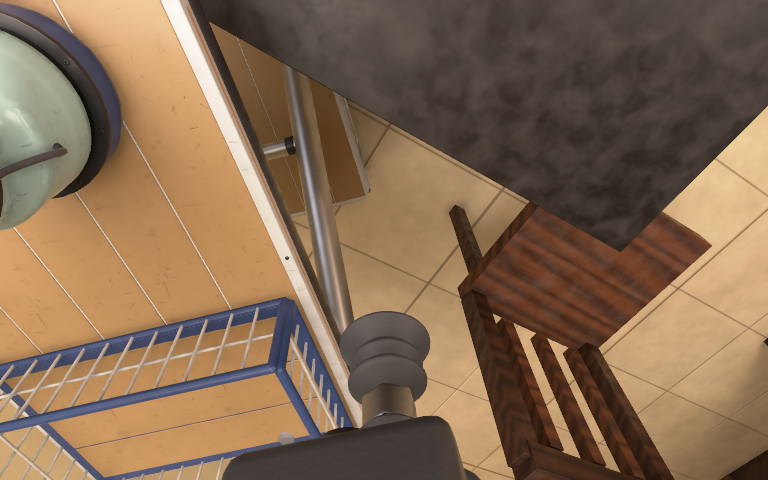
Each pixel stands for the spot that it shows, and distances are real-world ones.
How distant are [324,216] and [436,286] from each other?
3.437ft

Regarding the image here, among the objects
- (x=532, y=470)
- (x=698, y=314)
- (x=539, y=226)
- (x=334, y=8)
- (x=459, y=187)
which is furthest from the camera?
(x=698, y=314)

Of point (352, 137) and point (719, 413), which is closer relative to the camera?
point (352, 137)

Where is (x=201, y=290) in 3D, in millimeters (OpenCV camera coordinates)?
(-224, 62, 592)

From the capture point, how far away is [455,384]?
7.103ft

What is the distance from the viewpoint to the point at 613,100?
2.313ft

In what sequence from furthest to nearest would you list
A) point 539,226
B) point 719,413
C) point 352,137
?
point 719,413 → point 352,137 → point 539,226

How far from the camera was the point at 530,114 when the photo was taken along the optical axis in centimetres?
71.0

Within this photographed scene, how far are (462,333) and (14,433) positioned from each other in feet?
5.99

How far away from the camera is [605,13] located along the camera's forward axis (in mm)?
640

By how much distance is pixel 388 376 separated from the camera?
0.381 feet

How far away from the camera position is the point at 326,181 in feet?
2.98

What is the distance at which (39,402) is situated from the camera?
66.8 cm

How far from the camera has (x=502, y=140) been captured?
0.73 metres

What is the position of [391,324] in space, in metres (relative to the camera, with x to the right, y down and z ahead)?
(0.002, 0.022, 0.125)

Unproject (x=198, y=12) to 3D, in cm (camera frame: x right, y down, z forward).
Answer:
(-17.8, -21.9, 46.3)

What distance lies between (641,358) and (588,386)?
1.09 metres

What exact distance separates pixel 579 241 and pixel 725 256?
102.6 centimetres

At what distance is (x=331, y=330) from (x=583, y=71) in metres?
0.51

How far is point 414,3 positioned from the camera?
2.039ft

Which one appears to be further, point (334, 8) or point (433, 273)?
point (433, 273)

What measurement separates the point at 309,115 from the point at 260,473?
3.038 ft

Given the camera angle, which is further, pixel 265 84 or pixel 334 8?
pixel 265 84
